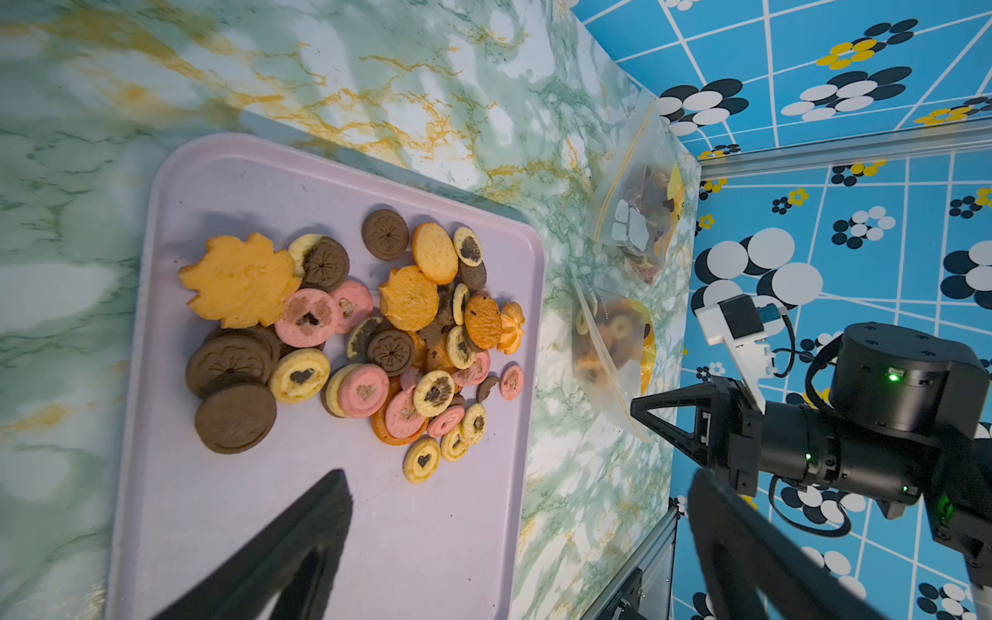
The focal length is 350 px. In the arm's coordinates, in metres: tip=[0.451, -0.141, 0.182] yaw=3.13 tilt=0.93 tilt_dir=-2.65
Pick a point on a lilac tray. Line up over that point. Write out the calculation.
Lilac tray: pixel (408, 536)
Where the gripper would land: (301, 373)
Gap right in the picture ≈ 0.072 m
Gap up in the picture ≈ -0.139 m
Picture right, in the arm's axes = (cos(yaw), sin(yaw)) = (cos(3.13), sin(3.13)) = (-1.000, 0.012)
Picture up, in the arm's axes = (-sin(yaw), cos(yaw)) = (-0.012, -1.000)
Move = gap right * picture right + gap up * picture up = 0.072 * (-1.000, 0.012) + (-0.139) * (-0.012, -1.000) = (-0.070, 0.140) m
New position = tip + move = (0.451, -0.141) + (-0.070, 0.140) = (0.381, -0.001) m
Length of the move = sqrt((-0.070)^2 + 0.140^2) = 0.157 m
Already lined up (within 0.02 m)? 0.157 >= 0.02, so no
